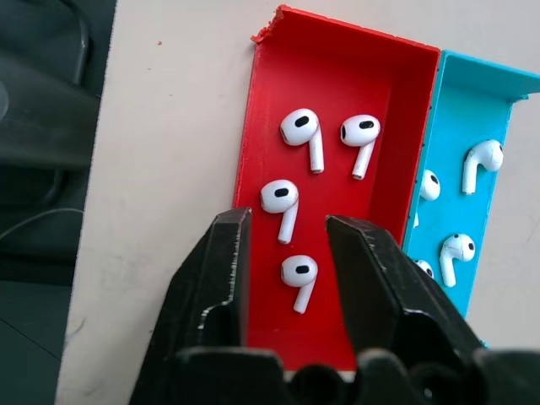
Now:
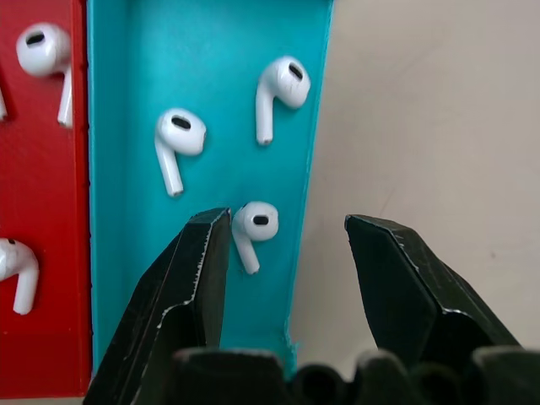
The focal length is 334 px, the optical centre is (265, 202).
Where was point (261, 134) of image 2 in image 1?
[468, 188]
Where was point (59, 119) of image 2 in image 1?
[354, 173]
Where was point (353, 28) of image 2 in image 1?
[519, 121]
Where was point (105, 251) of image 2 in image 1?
hidden
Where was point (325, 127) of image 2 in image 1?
[498, 185]
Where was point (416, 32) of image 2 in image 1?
out of view
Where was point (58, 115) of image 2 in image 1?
[353, 170]
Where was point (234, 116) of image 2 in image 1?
[449, 175]
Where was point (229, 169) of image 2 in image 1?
[443, 210]
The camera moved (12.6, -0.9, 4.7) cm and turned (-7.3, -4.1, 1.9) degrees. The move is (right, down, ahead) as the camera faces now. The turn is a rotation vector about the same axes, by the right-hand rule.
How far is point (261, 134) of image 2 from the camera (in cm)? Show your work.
In image 1: (468, 188)
Lens distortion: small
With the camera's turn undone = (468, 188) rotated by (7.3, 4.1, -1.9) degrees = (504, 136)
Parallax in x = 504 − 261 = 243 px
Pixels from centre = 504 − 265 = 239 px
Depth = (focal length × move right − pixels from centre × move ahead) ÷ parallax = (334 × 12.6 − 239 × 4.7) ÷ 243 = (4208.4 − 1123.3) ÷ 243 = 3085.1 ÷ 243 = 12.7 cm
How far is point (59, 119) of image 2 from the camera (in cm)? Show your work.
In image 1: (354, 173)
Lens distortion: small
With the camera's turn undone = (354, 173) rotated by (7.3, 4.1, -1.9) degrees = (380, 125)
Parallax in x = 380 − 59 = 321 px
Pixels from centre = 380 − 265 = 115 px
Depth = (focal length × move right − pixels from centre × move ahead) ÷ parallax = (334 × 12.6 − 115 × 4.7) ÷ 321 = (4208.4 − 540.5) ÷ 321 = 3667.9 ÷ 321 = 11.4 cm
